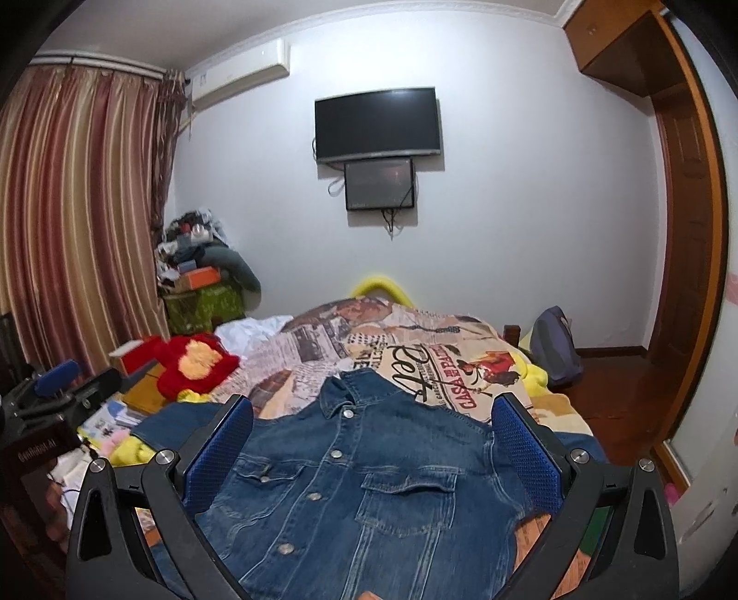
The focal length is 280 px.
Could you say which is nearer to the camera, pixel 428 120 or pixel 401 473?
pixel 401 473

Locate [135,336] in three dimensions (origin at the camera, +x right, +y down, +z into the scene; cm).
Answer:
(-156.0, 16.5, 138.5)

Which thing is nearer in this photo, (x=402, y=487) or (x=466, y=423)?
(x=402, y=487)

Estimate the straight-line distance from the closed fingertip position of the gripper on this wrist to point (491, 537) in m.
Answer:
0.262

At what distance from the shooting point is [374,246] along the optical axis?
66.47 inches

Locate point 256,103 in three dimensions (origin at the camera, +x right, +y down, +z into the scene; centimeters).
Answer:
(-82.3, -148.6, 150.1)

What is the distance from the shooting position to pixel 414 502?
30.3 cm

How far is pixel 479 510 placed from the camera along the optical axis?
10.56 inches

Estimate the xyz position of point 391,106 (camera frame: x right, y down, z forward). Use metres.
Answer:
(0.115, -1.179, 1.324)

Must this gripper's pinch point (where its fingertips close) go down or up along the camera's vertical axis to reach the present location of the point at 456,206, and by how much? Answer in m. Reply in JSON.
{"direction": "up", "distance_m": 0.645}

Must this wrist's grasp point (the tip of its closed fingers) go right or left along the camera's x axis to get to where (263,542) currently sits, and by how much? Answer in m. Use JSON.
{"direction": "left", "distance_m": 0.125}

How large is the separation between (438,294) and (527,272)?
0.581m

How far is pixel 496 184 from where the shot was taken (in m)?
1.412

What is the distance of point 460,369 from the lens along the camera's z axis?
2.096ft

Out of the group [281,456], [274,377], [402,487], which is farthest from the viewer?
[274,377]

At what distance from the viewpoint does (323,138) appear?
1462mm

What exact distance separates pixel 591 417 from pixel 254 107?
284.0 cm

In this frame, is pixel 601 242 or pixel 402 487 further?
pixel 601 242

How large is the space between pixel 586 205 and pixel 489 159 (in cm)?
69.6

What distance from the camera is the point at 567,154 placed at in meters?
1.233

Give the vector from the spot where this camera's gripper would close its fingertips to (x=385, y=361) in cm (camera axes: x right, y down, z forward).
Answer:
(3.2, 8.5, 55.5)

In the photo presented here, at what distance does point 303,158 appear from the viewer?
158.7cm

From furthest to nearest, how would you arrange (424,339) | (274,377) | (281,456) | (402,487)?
1. (424,339)
2. (274,377)
3. (281,456)
4. (402,487)

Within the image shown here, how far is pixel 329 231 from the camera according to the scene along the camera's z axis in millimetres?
1713

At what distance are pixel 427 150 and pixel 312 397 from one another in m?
1.400

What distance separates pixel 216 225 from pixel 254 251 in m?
0.387

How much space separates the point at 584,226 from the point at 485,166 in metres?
0.742
